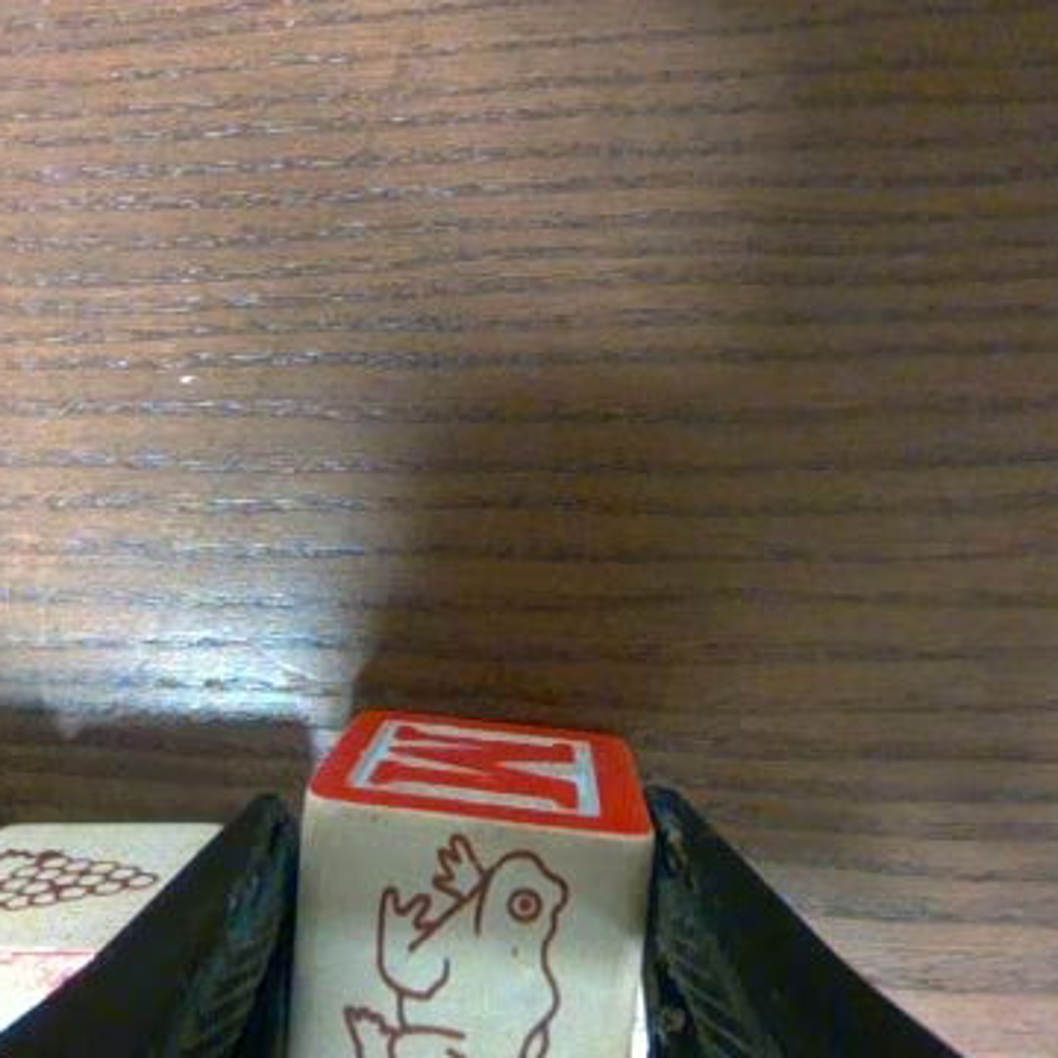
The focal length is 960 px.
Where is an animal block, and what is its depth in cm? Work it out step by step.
Pixel: (474, 821)
Endpoints: (299, 882), (646, 902)
Size in pixels = √((646 - 299)² + (902 - 882)²) = 348 px
Physical size ≈ 2.9 cm
Depth = focal length × physical size / size in pixels = 960 × 2.9 / 348 = 8.0 cm
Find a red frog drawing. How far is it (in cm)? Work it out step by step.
Pixel: (462, 941)
Endpoints: (376, 943), (546, 956)
Size in pixels = √((546 - 376)² + (956 - 943)²) = 170 px
Physical size ≈ 1.4 cm
Depth = focal length × physical size / size in pixels = 960 × 1.4 / 170 = 7.9 cm
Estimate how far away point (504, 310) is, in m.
0.106
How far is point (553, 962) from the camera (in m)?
0.079
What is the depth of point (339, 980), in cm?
8.0
